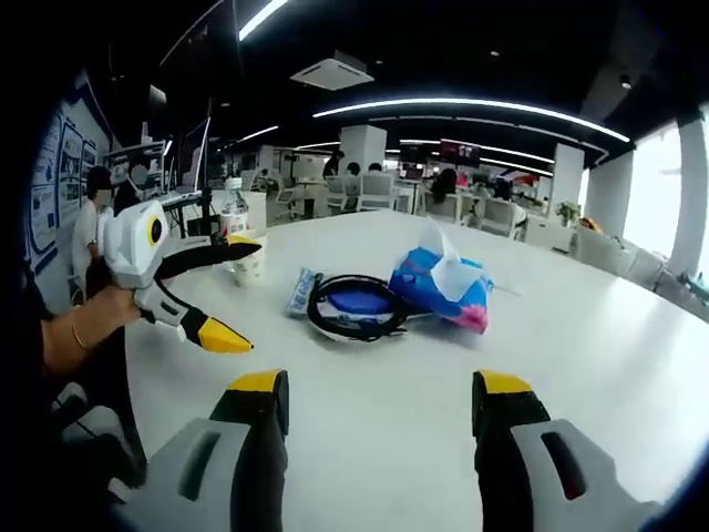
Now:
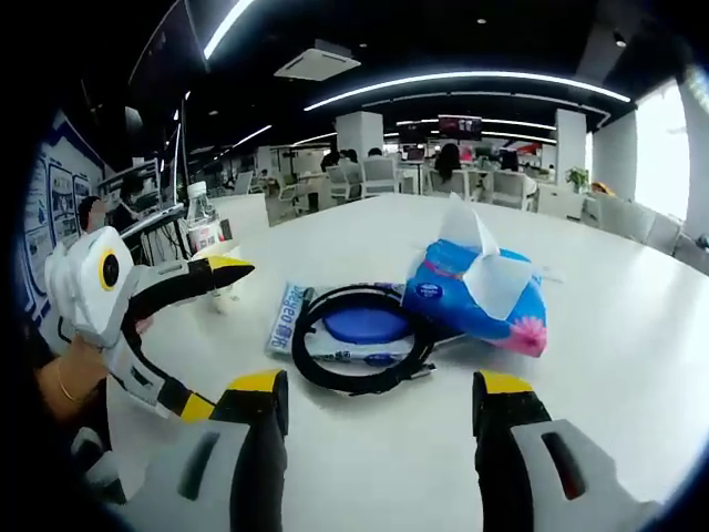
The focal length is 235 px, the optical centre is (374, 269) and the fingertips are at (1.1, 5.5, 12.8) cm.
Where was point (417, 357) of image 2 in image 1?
[395, 323]
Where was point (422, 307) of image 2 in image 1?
[401, 290]
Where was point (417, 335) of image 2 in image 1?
[396, 310]
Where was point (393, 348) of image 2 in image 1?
[379, 316]
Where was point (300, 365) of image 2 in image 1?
[313, 319]
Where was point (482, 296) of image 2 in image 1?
[442, 285]
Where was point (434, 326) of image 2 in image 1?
[409, 305]
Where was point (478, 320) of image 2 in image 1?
[438, 302]
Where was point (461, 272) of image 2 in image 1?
[429, 268]
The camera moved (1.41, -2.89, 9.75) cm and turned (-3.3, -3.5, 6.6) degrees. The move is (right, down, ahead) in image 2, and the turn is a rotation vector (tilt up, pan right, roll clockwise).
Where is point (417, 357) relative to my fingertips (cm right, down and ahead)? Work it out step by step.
In image 1: (395, 323)
Lens distortion: too large to triangulate
Depth ≈ 17.7 cm
Right of the camera ≈ 3.5 cm
Down from the camera ≈ 7.0 cm
From the fingertips = (right, down, depth) - fingertips = (3.5, 7.0, 17.7) - (1.1, 5.5, 12.8) = (2.4, 1.5, 4.9) cm
Would closing now pinch that exact spot? no
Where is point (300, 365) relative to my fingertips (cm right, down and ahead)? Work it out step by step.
In image 1: (313, 319)
Lens distortion: too large to triangulate
Depth ≈ 17.7 cm
Right of the camera ≈ -6.1 cm
Down from the camera ≈ 7.9 cm
From the fingertips = (right, down, depth) - fingertips = (-6.1, 7.9, 17.7) - (1.1, 5.5, 12.8) = (-7.2, 2.4, 4.9) cm
Would closing now pinch that exact spot? no
